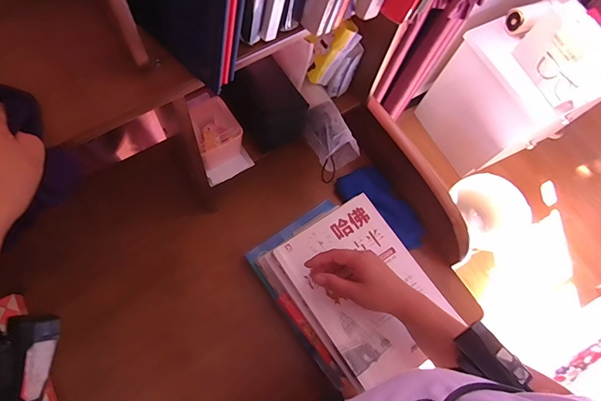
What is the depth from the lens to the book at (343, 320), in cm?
50.5
